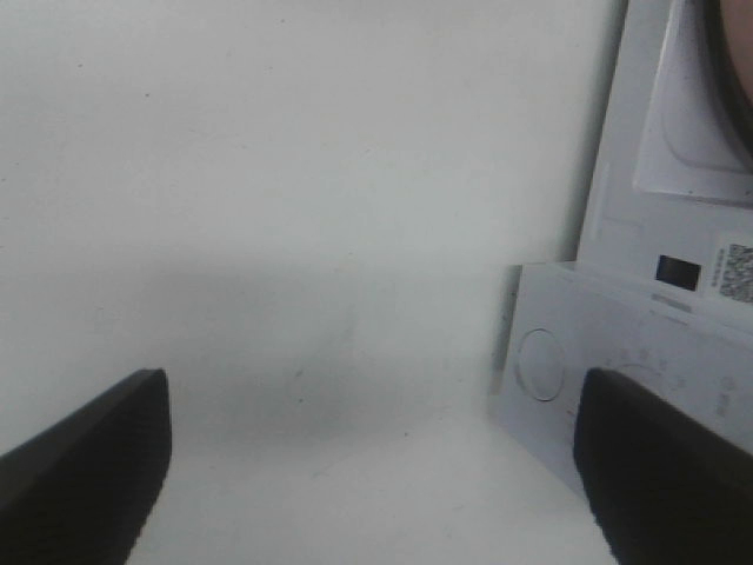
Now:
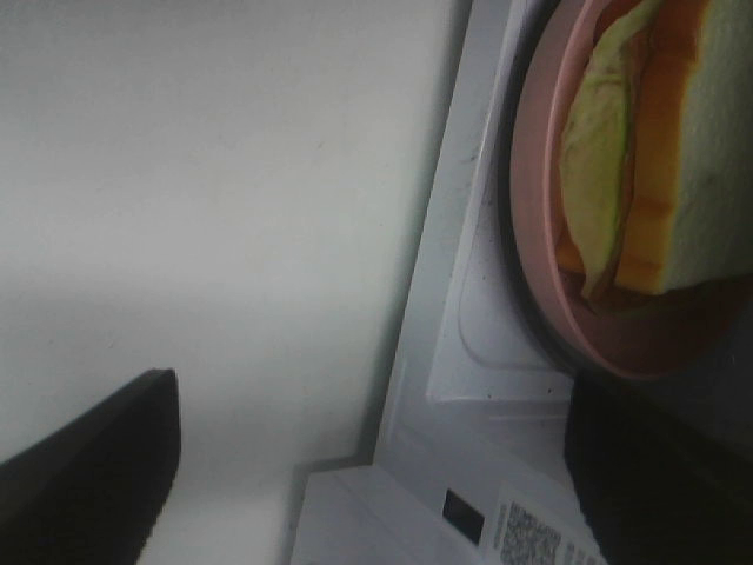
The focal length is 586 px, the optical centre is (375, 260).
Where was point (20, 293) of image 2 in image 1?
[303, 104]
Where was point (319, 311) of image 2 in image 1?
[524, 129]
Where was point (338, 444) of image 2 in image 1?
[540, 252]
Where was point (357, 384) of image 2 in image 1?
[556, 198]
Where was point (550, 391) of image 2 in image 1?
[747, 193]
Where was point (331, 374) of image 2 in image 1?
[534, 188]
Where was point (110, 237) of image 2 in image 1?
[362, 57]
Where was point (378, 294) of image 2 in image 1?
[575, 114]
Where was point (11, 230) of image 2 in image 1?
[295, 51]
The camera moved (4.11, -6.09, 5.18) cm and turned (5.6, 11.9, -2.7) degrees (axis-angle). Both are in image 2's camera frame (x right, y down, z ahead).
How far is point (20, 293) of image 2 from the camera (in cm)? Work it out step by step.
Match in image 1: (303, 104)
Lens distortion: small
Corrected for the turn = (303, 104) rotated by (-5.6, -11.9, 2.7) degrees = (184, 152)
Parallax in x = 184 - 20 = 164 px
Pixels from centre = 184 - 375 = -191 px
Depth = (focal length * move right - pixels from centre * move ahead) / parallax = (586 * 4.11 - (-191) * 5.18) / 164 = (2408.46 - (-989.38)) / 164 = 3397.84 / 164 = 20.7 cm
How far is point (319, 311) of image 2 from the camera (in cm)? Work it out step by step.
Match in image 1: (524, 129)
Lens distortion: small
Corrected for the turn = (524, 129) rotated by (-5.6, -11.9, 2.7) degrees = (402, 195)
Parallax in y = 195 - 311 = -116 px
Pixels from centre = 195 - 260 = -65 px
Depth = (focal length * move down - pixels from centre * move ahead) / parallax = (586 * (-6.09) - (-65) * 5.18) / (-116) = (-3568.74 - (-336.7)) / (-116) = -3232.04 / (-116) = 27.9 cm
